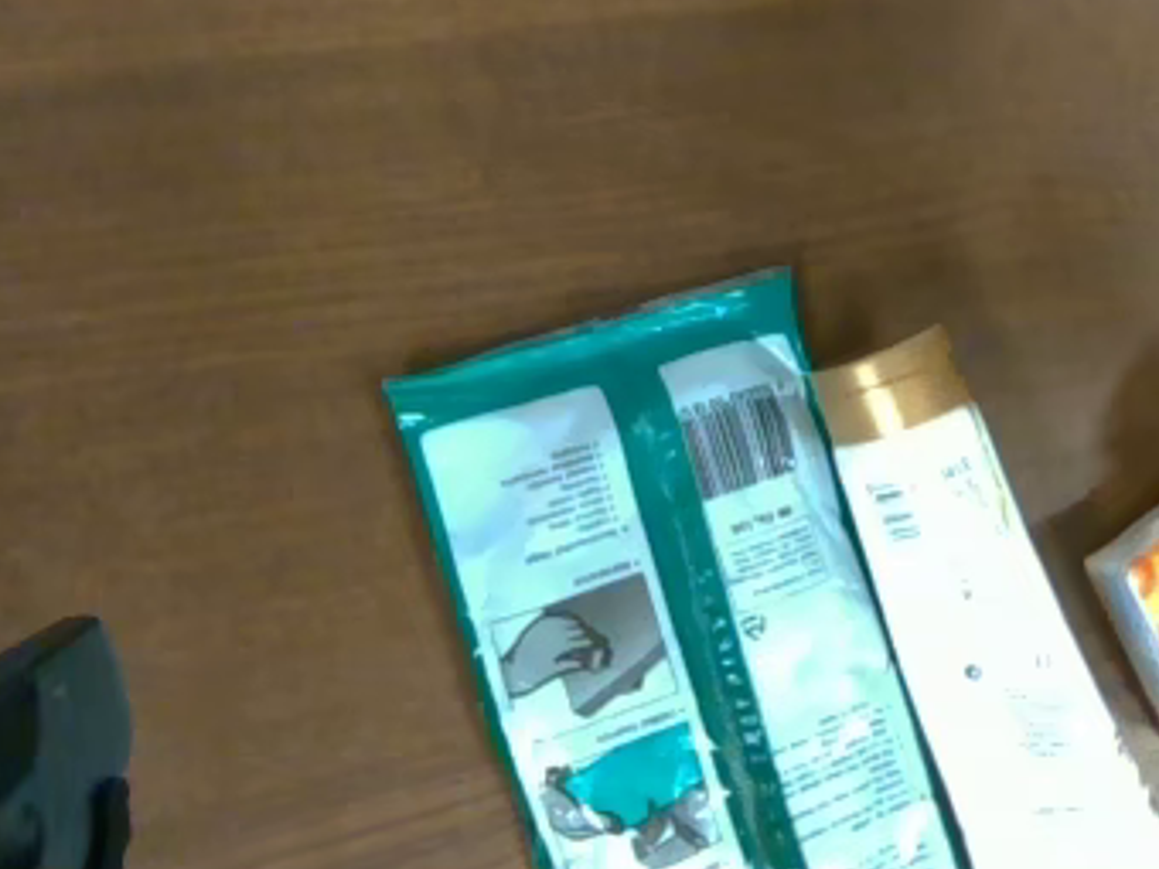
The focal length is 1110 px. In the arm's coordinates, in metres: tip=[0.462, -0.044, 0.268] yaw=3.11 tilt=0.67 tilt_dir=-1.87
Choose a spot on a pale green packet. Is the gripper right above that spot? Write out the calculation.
Pale green packet: at (693, 703)
Spot straight below the gripper: (510, 536)
Offset right in the image: about 0.059 m
Offset up in the image: about -0.053 m
Image right, in the arm's axes = (cos(yaw), sin(yaw)) = (cos(3.11), sin(3.11)) = (-1.000, 0.032)
Image up, in the arm's axes = (-sin(yaw), cos(yaw)) = (-0.032, -1.000)
Move = offset right * image right + offset up * image up = 0.059 * (-1.000, 0.032) + (-0.053) * (-0.032, -1.000) = (-0.057, 0.055) m
Target = tip + move = (0.462, -0.044) + (-0.057, 0.055) = (0.405, 0.011) m
Distance to move = sqrt((-0.057)^2 + 0.055^2) = 0.079 m
Lined up (within 0.02 m)? 0.079 >= 0.02, so no
